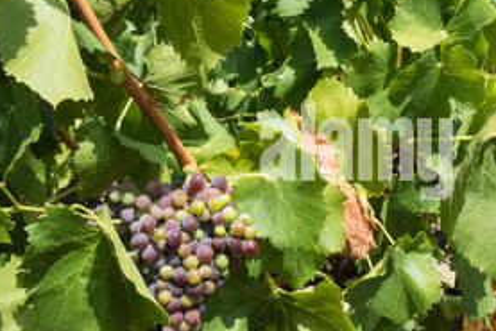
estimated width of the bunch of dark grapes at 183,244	4 inches
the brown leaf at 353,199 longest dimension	6 inches
